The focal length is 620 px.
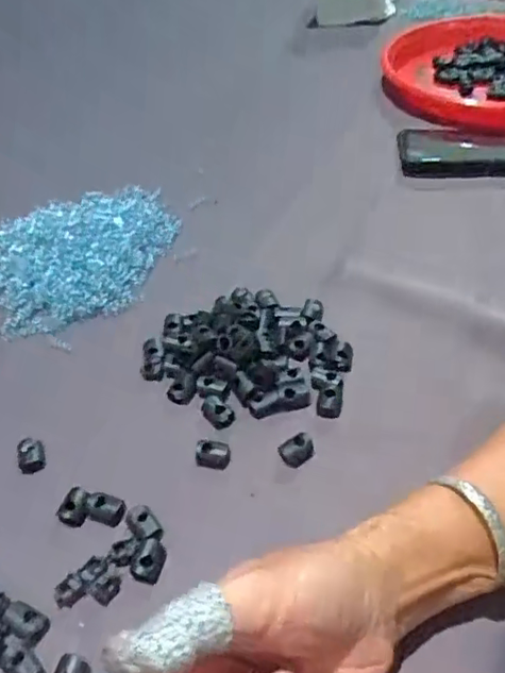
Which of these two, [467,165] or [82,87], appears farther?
[82,87]

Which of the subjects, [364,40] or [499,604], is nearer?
[499,604]

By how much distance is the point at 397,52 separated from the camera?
0.706 m

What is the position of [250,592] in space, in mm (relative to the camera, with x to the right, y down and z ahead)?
(-1, 95, 231)

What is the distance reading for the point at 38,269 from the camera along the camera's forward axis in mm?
489

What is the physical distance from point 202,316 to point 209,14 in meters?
0.890

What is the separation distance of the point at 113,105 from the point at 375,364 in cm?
124.3

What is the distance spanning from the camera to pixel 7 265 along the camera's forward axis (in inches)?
19.44

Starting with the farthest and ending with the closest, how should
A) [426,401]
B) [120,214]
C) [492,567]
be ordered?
[120,214] > [426,401] > [492,567]

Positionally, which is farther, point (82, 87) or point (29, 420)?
point (82, 87)

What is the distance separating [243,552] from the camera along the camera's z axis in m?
0.632

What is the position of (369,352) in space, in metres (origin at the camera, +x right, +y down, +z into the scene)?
(0.079, 0.011, 0.424)

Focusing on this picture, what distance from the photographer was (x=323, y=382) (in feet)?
1.328

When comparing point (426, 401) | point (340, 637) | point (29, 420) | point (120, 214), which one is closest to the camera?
point (340, 637)

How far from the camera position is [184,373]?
41.0 centimetres

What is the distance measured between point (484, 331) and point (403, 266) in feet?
0.274

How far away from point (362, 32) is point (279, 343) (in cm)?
61.1

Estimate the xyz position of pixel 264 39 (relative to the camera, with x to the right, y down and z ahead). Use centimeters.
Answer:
(2.0, -51.1, 107.7)

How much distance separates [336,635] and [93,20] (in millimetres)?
1380

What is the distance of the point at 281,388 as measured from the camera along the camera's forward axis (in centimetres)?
40.3

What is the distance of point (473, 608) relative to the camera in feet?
0.952

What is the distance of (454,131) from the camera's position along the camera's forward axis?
635mm

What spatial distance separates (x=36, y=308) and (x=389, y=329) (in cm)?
26.5
